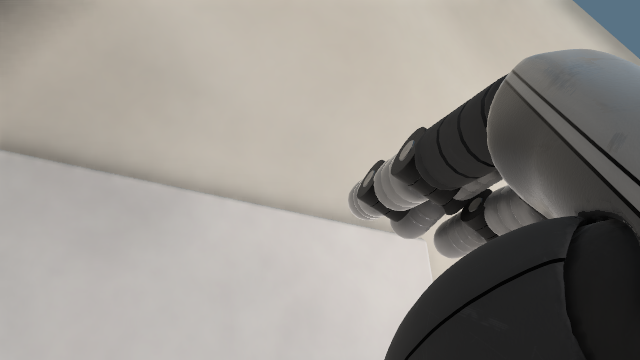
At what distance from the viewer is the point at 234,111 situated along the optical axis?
1.397 ft

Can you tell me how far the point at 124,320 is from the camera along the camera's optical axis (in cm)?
29.6

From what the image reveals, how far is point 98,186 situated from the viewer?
0.322m

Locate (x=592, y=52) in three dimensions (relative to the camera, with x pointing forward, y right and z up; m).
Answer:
(0.151, 0.070, 0.033)

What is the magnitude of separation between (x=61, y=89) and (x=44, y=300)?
14.2 cm

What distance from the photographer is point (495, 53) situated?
2.164ft

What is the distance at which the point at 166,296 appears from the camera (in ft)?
1.026

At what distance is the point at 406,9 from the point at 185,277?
40.0 centimetres

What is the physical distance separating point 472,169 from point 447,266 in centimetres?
28.1

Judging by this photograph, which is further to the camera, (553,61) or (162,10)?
(162,10)

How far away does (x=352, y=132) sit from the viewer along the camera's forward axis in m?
0.479

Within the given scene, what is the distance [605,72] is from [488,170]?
68mm

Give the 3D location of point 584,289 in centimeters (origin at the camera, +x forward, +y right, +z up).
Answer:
(9.5, 4.3, -1.8)

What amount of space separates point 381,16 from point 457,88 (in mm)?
104

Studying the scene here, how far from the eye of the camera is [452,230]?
281mm

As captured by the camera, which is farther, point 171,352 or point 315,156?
point 315,156

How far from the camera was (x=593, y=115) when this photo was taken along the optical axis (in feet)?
0.384

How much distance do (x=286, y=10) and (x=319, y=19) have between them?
3.4cm

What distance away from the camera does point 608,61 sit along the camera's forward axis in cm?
14.0

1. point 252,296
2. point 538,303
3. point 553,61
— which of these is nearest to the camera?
point 538,303

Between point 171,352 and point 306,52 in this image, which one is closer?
point 171,352

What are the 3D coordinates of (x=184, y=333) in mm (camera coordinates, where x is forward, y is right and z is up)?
(308, -71, -80)

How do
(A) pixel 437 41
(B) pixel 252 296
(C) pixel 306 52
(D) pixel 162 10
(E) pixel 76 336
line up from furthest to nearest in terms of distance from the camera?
(A) pixel 437 41
(C) pixel 306 52
(D) pixel 162 10
(B) pixel 252 296
(E) pixel 76 336
